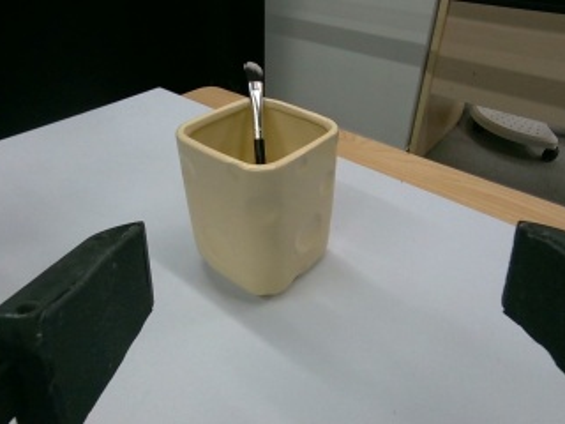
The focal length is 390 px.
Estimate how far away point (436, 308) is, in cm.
26.3
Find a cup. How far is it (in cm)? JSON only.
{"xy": [260, 205], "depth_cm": 21.2}
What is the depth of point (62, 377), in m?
0.060
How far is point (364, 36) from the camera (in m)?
1.397
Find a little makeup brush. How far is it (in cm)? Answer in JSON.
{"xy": [255, 75], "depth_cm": 26.7}
